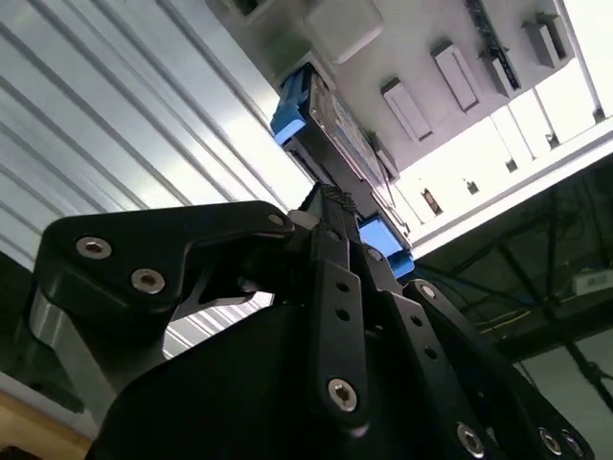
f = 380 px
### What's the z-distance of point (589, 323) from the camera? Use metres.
around 1.589 m

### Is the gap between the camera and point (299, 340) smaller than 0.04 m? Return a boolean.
false

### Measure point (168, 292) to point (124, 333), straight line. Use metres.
around 0.010 m

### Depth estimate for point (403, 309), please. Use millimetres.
around 96 mm

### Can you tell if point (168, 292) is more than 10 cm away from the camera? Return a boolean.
false

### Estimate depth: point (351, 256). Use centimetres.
around 12.6 cm

